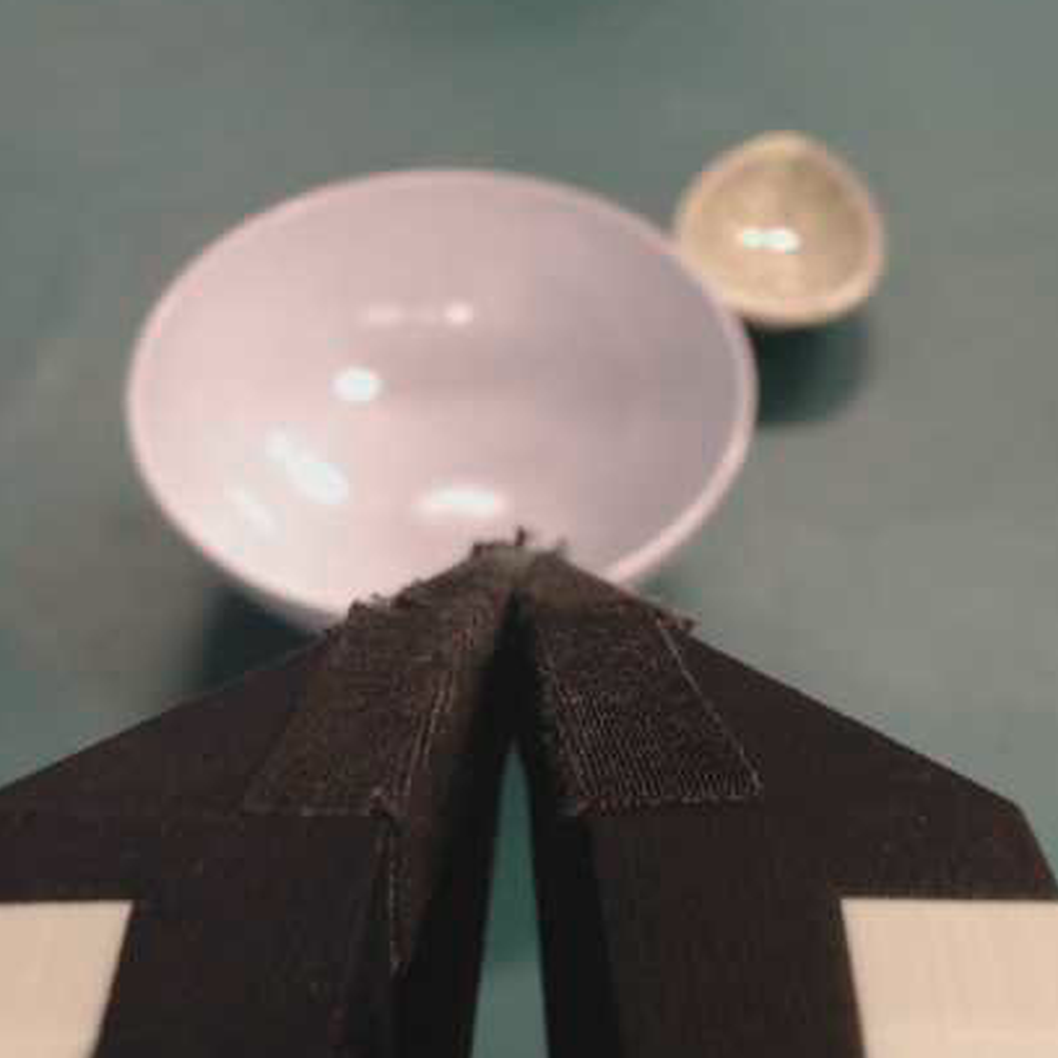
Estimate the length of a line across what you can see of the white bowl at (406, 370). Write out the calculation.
Actual size ≈ 13.9 cm
Edges: (131, 428), (747, 347)
Size in pixels = √((747 − 131)² + (428 − 347)²) = 621 px
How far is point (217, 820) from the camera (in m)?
0.072
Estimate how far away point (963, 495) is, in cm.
41.7
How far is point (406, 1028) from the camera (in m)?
0.081
